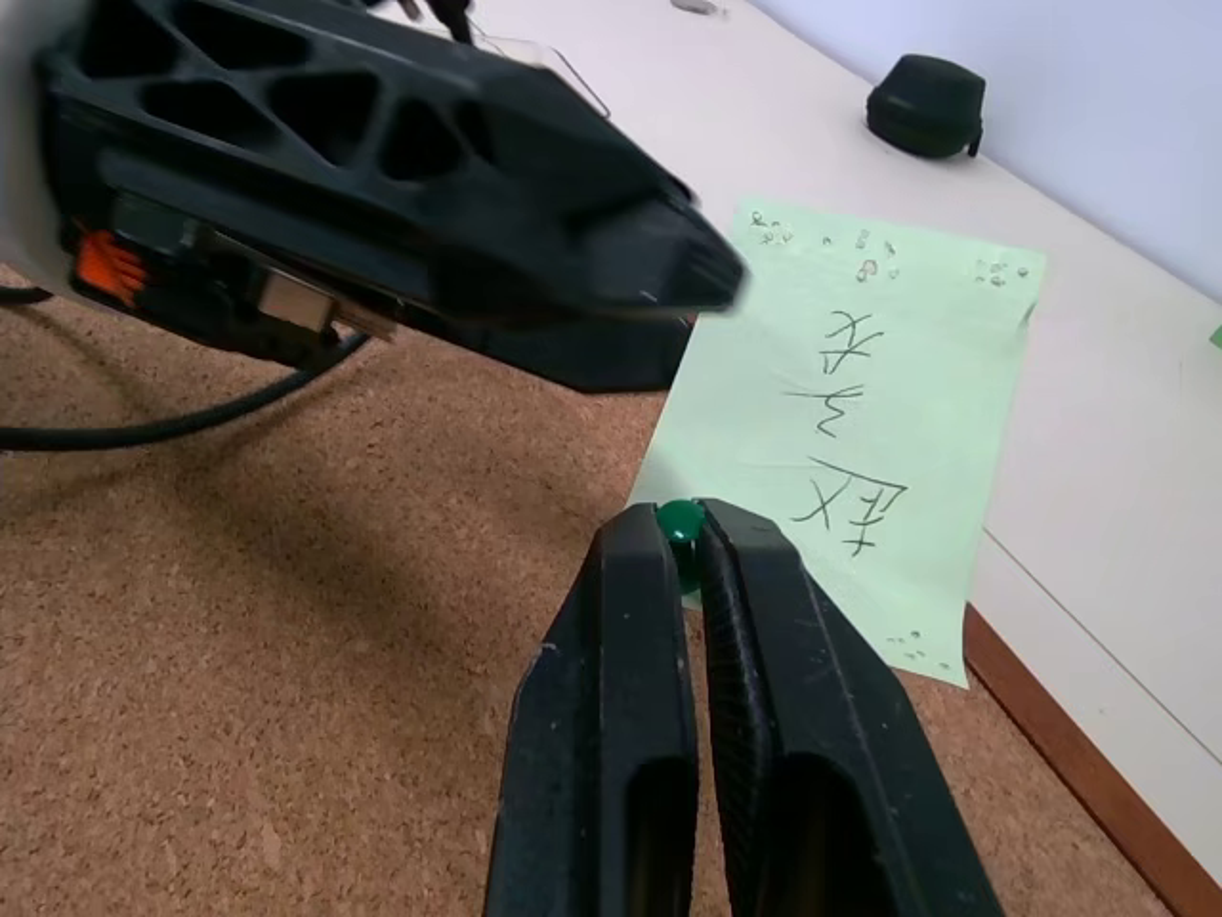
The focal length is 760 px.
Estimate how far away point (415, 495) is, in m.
0.216
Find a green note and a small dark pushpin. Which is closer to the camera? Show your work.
Green note: at (837, 409), depth ≈ 13.1 cm
Small dark pushpin: at (923, 109), depth ≈ 61.8 cm
Depths: 13.1 < 61.8
Closer: green note
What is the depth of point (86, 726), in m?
0.153
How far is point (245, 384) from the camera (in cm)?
23.1
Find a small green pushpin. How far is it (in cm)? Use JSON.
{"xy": [680, 516], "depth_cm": 9.5}
